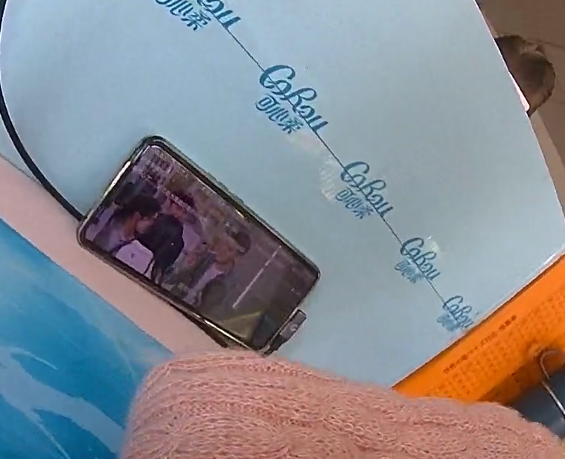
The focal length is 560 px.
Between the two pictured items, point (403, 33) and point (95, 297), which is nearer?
point (95, 297)

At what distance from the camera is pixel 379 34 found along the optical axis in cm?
31.9

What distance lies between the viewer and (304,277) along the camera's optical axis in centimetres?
38.5

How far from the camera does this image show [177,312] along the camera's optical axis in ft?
1.130

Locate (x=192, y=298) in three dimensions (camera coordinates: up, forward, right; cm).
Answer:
(-4.3, 34.6, -5.7)

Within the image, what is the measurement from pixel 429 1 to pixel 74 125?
0.221 meters

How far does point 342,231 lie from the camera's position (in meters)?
0.387

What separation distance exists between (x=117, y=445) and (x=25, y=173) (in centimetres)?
17.5

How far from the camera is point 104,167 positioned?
30.8 cm

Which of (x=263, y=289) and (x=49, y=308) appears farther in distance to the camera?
(x=263, y=289)

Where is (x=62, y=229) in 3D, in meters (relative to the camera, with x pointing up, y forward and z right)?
(0.003, 0.292, -0.121)

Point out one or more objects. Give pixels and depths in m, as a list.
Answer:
- phone (201, 251): 0.339 m
- light blue foam board (283, 50): 0.307 m

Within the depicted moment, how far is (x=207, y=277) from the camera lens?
34.7 centimetres

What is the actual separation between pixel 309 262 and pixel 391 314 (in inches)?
4.24

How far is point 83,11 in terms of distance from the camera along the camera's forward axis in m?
0.261

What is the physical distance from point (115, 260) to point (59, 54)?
0.400 ft

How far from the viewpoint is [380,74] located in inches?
13.14

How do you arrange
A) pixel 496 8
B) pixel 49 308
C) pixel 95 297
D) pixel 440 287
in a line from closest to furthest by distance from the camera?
1. pixel 49 308
2. pixel 95 297
3. pixel 440 287
4. pixel 496 8
